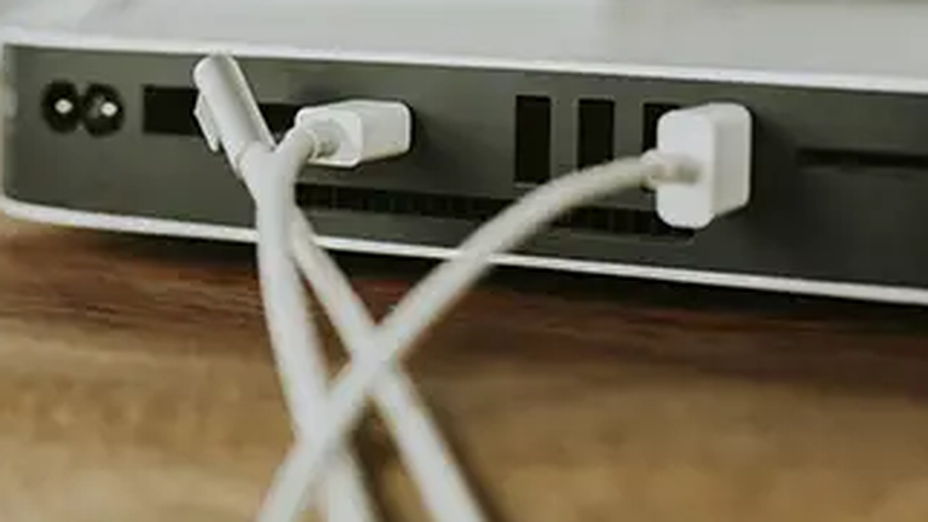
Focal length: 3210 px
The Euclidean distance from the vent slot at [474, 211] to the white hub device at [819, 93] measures 64 mm.
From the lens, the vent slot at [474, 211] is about 551 mm away.
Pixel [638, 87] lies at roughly 538 mm from the camera.
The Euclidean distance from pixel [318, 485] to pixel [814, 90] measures 112 mm.
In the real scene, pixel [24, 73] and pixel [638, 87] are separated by 119 mm, point to point.
